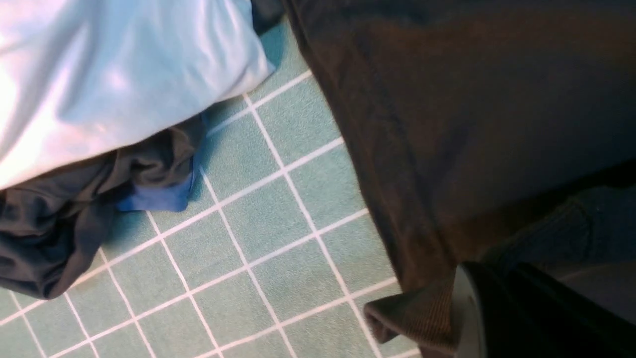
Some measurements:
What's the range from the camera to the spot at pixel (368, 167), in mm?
230 millimeters

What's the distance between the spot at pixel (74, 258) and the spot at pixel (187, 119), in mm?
112 millimeters

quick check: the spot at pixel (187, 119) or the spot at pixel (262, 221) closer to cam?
the spot at pixel (187, 119)

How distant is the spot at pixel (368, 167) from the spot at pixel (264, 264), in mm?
86 millimeters

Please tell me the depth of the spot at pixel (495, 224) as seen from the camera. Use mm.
213 millimeters

